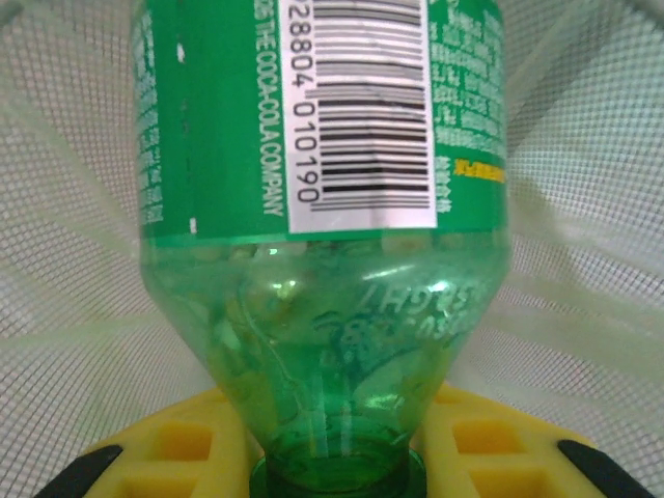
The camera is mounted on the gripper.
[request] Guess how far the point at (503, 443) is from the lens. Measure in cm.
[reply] Approx. 6.4 cm
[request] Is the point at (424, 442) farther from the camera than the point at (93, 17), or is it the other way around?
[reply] The point at (93, 17)
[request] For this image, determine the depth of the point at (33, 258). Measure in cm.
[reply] Approx. 15.8 cm
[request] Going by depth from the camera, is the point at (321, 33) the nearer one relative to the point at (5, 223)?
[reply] Yes
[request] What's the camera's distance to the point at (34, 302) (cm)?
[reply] Approx. 15.6 cm
